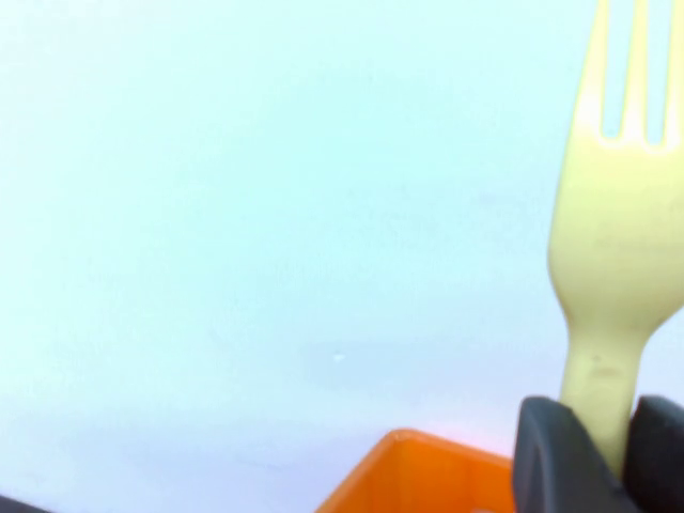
Please report the distance between the lens and point (302, 201). [centimetres] Return JSON.
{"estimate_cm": 28.1}
Estimate how far from the lens the fork at pixel (616, 245) is. [centimetres] Return JSON.
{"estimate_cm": 10.1}
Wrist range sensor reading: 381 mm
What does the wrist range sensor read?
The wrist range sensor reads 381 mm.
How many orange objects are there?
There is one orange object.
What's the distance between the fork at pixel (616, 245) and point (302, 201), in centimetres? Return JSON.
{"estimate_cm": 19.1}
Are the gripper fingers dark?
Yes, they are dark.
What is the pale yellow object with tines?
It is a fork.
